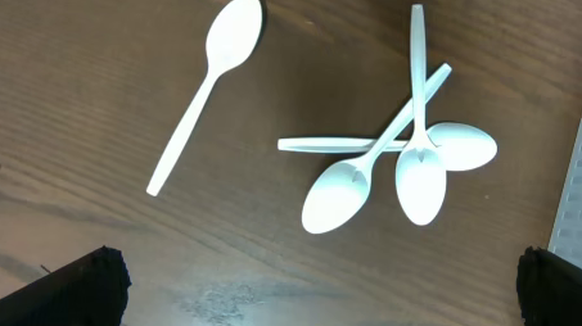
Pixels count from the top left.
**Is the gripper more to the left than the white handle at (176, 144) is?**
Nope

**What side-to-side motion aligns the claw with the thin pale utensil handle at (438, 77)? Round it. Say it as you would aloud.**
Right four inches

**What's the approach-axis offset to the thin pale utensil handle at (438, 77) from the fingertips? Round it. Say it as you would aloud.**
Ten inches

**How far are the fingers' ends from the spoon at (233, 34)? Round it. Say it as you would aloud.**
Ten inches

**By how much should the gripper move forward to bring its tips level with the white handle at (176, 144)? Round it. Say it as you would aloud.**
Eight inches

